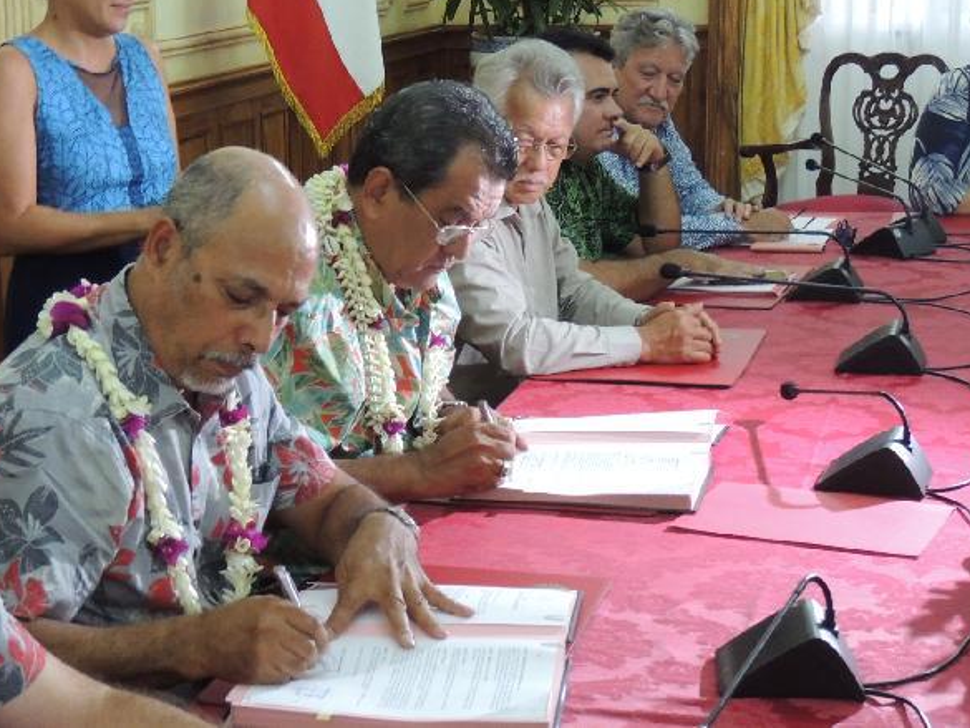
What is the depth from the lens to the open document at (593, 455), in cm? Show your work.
Edge pixels: (460, 497), (703, 496)
Actual size parallel to the image plane ~ 31.7 cm
Size in pixels = sqrt((703 - 460)**2 + (497 - 496)**2) = 243 px
Focal length ~ 1790 px
Depth = focal length * actual size / size in pixels = 1790 * 31.7 / 243 = 233.5 cm
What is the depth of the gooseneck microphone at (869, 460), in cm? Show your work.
Edge pixels: (780, 386), (926, 496)
Actual size parallel to the image plane ~ 22.6 cm
Size in pixels = sqrt((926 - 780)**2 + (496 - 386)**2) = 183 px
Depth = focal length * actual size / size in pixels = 1790 * 22.6 / 183 = 221.1 cm
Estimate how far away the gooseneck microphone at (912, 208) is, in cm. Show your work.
Edge pixels: (814, 139), (945, 233)
Actual size parallel to the image plane ~ 35.3 cm
Size in pixels = sqrt((945 - 814)**2 + (233 - 139)**2) = 161 px
Depth = focal length * actual size / size in pixels = 1790 * 35.3 / 161 = 392.5 cm
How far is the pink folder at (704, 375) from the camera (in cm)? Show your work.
Edge pixels: (535, 376), (742, 375)
Actual size parallel to the image plane ~ 33.3 cm
Size in pixels = sqrt((742 - 535)**2 + (376 - 375)**2) = 207 px
Depth = focal length * actual size / size in pixels = 1790 * 33.3 / 207 = 288.0 cm
